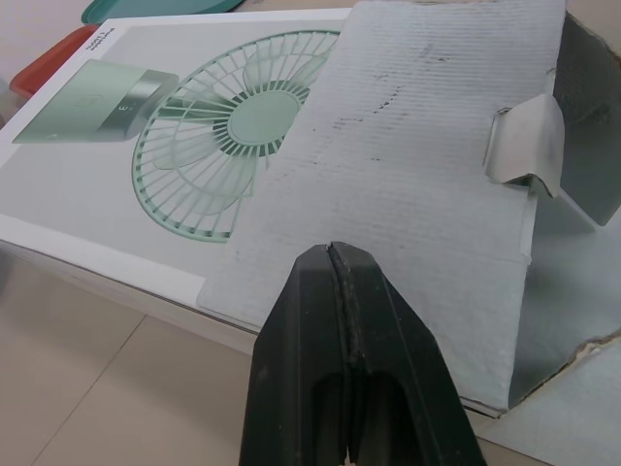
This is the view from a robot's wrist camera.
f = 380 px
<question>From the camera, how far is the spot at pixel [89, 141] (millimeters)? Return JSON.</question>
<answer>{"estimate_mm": 168}</answer>
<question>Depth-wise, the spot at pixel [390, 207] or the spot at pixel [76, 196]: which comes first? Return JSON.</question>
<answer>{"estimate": "spot at pixel [390, 207]"}</answer>
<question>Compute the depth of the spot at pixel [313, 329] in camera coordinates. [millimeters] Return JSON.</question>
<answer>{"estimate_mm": 65}</answer>
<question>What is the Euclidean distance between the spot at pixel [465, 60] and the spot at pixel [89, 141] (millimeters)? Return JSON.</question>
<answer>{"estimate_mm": 156}</answer>
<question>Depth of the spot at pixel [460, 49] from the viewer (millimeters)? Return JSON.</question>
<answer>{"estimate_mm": 134}</answer>
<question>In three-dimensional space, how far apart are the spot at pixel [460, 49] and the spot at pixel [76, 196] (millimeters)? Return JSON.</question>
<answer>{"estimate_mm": 154}</answer>
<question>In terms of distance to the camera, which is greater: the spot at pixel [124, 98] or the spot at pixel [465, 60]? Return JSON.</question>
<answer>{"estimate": "spot at pixel [124, 98]"}</answer>
